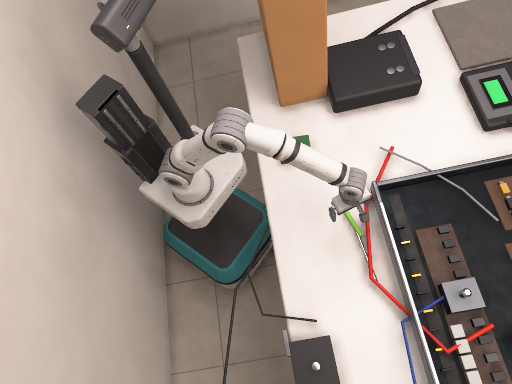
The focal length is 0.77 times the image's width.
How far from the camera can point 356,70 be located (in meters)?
1.56

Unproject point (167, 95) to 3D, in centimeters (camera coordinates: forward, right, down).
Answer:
(131.9, -29.2, -31.8)

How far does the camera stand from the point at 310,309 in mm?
1314

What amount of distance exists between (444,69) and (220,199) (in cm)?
103.1

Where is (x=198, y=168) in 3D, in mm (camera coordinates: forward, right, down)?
(1248, -180, -73)

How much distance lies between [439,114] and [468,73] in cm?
19.0

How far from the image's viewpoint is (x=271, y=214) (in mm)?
1472

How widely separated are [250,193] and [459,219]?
48.02 inches

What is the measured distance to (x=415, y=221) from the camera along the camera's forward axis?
1.35 meters

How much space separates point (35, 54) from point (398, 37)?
4.447ft

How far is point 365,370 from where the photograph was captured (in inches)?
47.87

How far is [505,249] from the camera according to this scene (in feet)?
4.17

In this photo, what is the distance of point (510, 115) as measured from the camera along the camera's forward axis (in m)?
1.42

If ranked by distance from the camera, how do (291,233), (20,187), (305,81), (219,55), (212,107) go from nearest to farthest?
(20,187) → (291,233) → (305,81) → (212,107) → (219,55)

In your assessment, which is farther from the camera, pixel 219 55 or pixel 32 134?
pixel 219 55

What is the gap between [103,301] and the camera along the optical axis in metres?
1.50

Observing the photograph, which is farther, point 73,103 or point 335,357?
point 73,103

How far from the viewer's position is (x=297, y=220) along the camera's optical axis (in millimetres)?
1445

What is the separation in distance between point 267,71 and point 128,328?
123.8cm

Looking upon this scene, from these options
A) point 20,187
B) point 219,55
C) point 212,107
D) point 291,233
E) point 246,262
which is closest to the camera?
point 20,187

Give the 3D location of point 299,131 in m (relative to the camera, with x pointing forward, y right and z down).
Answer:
(1.594, 0.174, -0.241)

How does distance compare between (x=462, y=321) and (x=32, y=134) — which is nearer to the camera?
(x=462, y=321)

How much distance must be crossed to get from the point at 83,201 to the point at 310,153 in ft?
3.06
